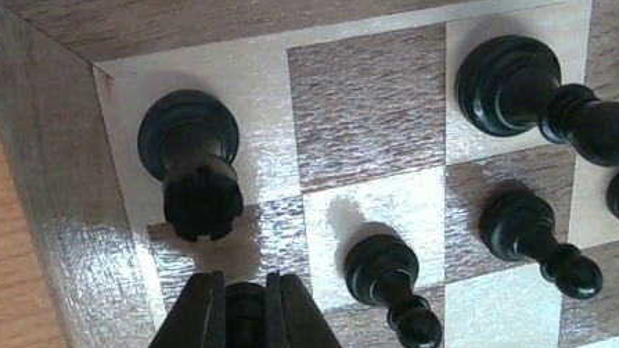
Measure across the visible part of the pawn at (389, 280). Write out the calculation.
Real size ≈ 2.3 cm
Endpoints: (354, 245), (442, 333)
Size in the image = √((442 − 354)² + (333 − 245)²) = 124 px
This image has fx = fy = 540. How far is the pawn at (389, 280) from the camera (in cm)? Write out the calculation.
Depth = focal length × real size / size in the image = 540 × 2.3 / 124 = 10.0 cm
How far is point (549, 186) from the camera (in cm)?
11.7
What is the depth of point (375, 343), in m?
0.123
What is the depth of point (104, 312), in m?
0.108
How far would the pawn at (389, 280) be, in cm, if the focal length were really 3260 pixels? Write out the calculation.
Depth = focal length × real size / size in the image = 3260 × 2.3 / 124 = 60.5 cm
